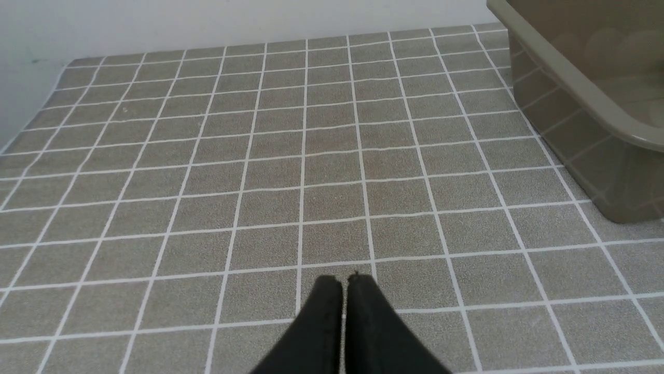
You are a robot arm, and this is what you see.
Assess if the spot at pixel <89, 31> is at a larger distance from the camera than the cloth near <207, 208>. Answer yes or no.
yes

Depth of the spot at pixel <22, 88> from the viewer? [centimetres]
51 cm

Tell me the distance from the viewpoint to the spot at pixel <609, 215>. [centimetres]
31 cm

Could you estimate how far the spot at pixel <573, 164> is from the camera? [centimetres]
33 cm

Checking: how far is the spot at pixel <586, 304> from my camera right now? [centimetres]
27 cm

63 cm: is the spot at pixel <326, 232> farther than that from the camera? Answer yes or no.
no

